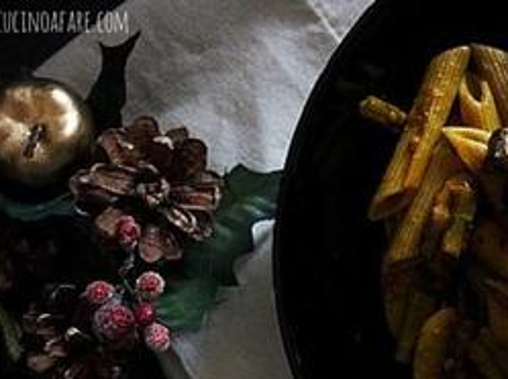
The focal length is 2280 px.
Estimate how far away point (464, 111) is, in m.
0.66
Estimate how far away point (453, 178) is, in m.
0.65
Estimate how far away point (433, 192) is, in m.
0.65
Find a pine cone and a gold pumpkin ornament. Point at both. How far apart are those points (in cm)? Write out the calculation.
Pine cone: pixel (149, 188), depth ~ 67.1 cm
Gold pumpkin ornament: pixel (37, 131), depth ~ 66.8 cm
Offset across the image ~ 3.7 cm
Depth offset = 67.1 - 66.8 = 0.3 cm
Straight-line distance = sqrt(offset across the image**2 + depth offset**2) = sqrt(3.7**2 + 0.3**2) = 3.7 cm
